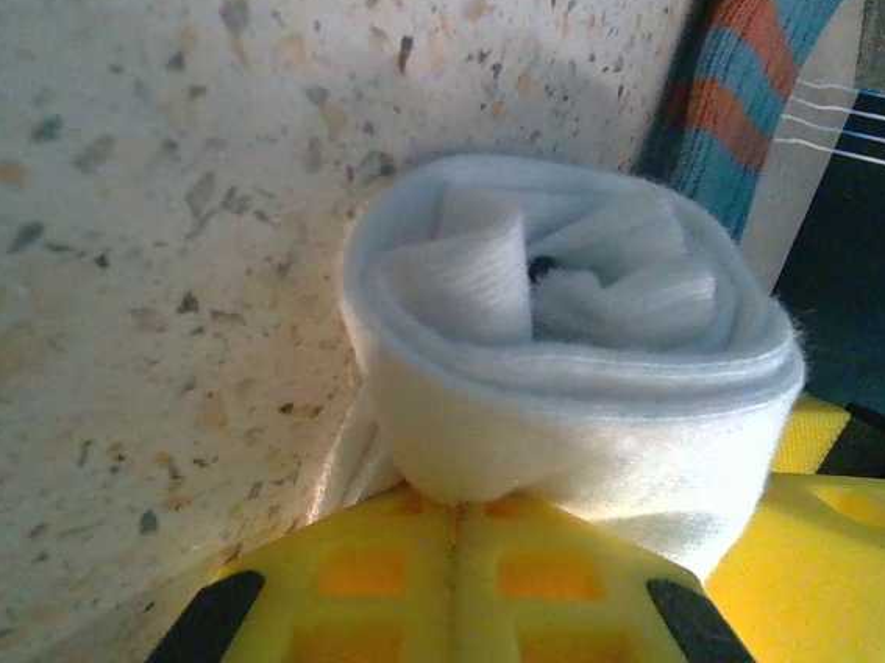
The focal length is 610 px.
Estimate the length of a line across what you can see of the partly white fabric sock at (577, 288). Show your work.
True span: about 4.5 cm
Opposite edges: (546, 498), (595, 172)
Span in pixels = sqrt((595 - 546)^2 + (498 - 172)^2) = 330 px
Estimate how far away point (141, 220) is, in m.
0.046
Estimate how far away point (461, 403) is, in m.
0.064
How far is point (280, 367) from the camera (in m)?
0.065
